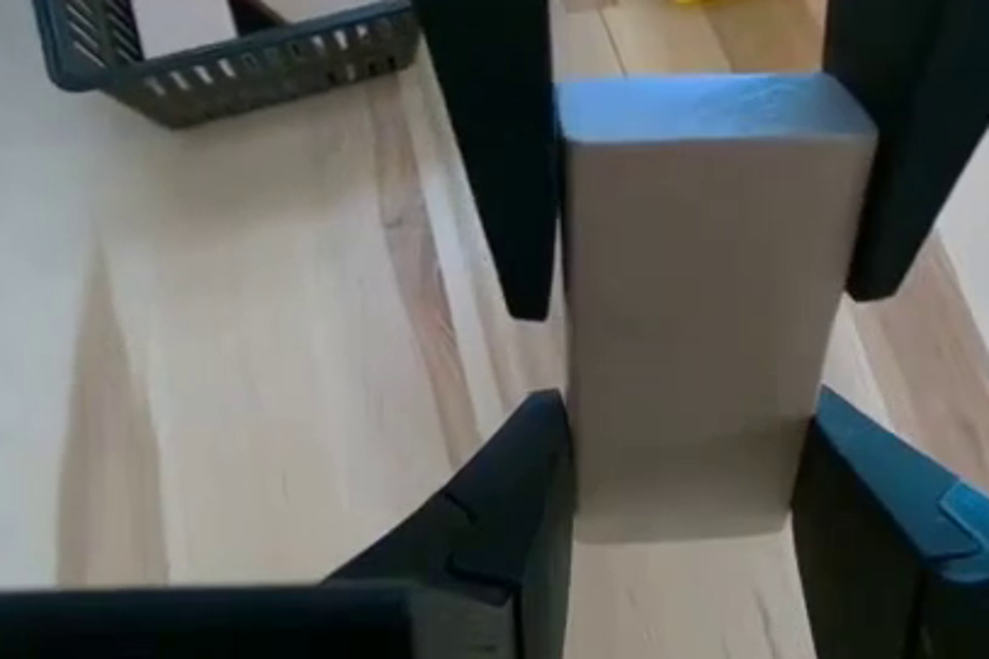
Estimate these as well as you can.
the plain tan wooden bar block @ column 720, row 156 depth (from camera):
76 mm
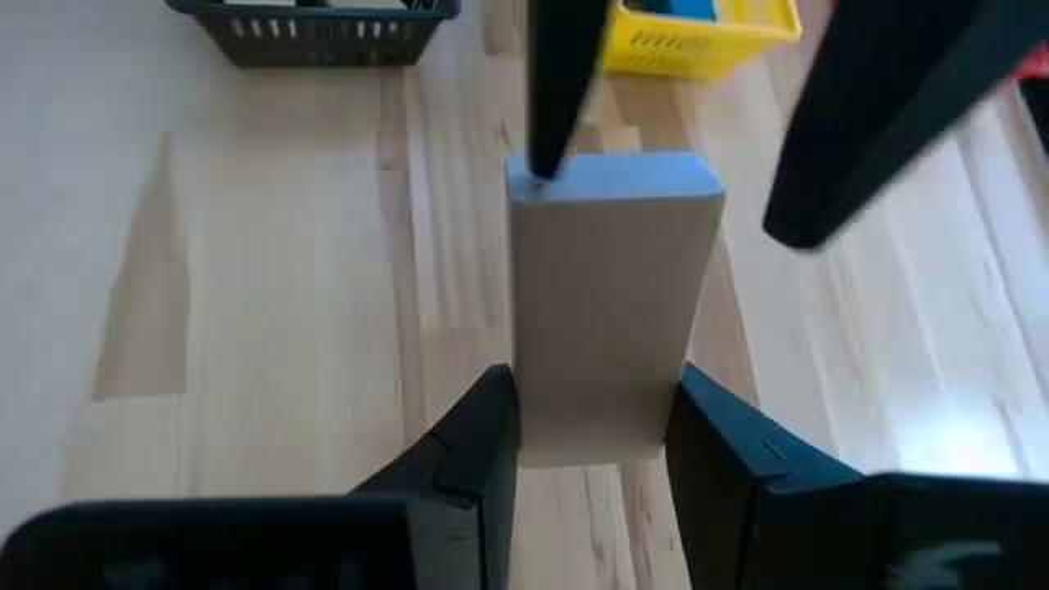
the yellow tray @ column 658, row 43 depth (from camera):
286 mm
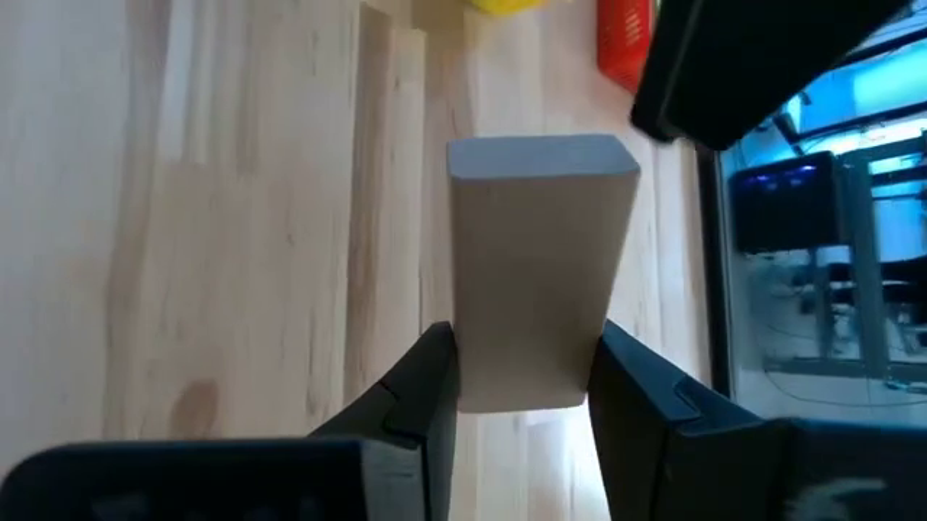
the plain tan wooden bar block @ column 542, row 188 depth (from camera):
75 mm
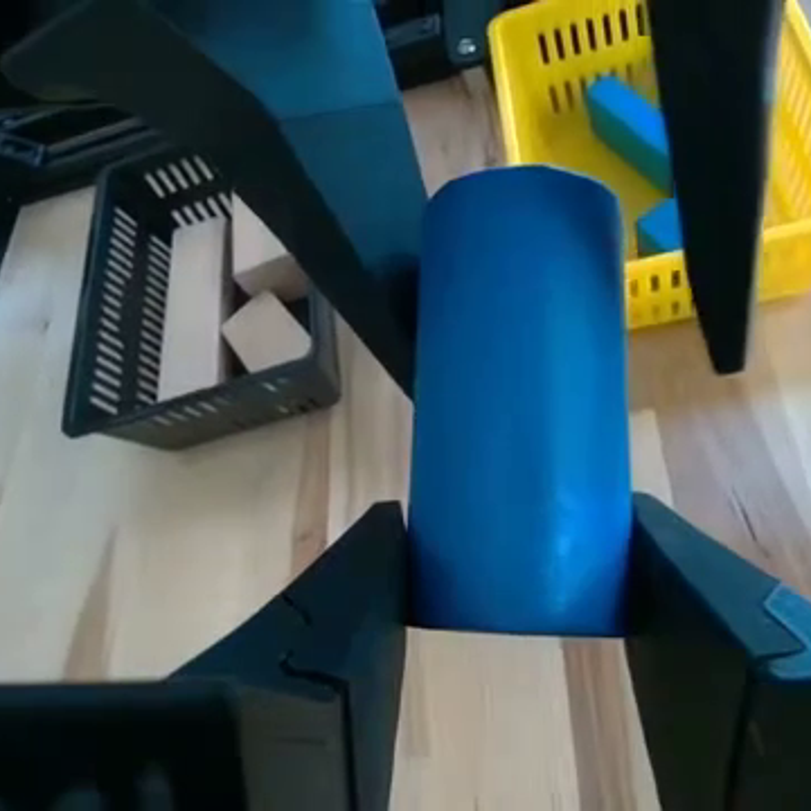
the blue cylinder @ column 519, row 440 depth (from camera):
91 mm
